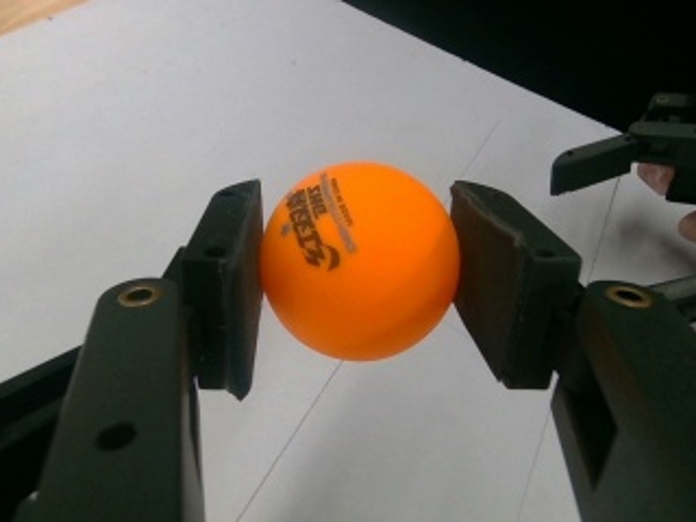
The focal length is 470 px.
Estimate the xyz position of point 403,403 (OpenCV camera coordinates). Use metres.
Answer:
(0.024, 0.062, 0.208)

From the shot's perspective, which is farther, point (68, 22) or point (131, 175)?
point (68, 22)

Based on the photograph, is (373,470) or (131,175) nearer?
(373,470)

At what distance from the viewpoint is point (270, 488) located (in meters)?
0.176

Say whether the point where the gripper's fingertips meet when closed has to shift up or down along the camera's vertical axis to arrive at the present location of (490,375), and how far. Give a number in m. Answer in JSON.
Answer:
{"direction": "down", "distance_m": 0.059}

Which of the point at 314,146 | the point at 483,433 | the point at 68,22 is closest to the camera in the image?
the point at 483,433

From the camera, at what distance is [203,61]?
325 millimetres

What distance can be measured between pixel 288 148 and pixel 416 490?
0.200 metres

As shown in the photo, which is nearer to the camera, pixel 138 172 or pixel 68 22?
pixel 138 172

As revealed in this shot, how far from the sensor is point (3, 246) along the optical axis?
0.208 meters

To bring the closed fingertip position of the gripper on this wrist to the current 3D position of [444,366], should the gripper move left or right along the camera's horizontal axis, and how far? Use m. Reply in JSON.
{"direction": "right", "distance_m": 0.046}

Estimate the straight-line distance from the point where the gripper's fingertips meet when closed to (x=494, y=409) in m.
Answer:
0.146

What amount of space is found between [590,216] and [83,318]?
0.982 feet

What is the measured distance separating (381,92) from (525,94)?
127 mm

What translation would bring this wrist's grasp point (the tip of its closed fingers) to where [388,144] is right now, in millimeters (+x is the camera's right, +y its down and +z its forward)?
(27, -72, 205)

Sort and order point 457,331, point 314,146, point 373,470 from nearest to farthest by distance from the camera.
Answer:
1. point 373,470
2. point 457,331
3. point 314,146

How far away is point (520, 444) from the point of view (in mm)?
209

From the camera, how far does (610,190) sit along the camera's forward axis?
33.4 cm

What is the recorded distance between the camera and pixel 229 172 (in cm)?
26.6

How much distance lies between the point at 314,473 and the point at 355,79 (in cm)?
27.6

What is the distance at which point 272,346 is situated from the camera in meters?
0.210

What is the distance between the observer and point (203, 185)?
0.256m

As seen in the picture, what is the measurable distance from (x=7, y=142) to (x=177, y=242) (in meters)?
0.114

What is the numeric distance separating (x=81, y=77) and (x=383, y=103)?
201 mm

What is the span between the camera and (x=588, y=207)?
0.317 meters

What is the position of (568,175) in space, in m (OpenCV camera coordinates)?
(0.113, -0.044, 0.248)

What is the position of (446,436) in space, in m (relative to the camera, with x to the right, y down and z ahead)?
(0.042, 0.075, 0.204)
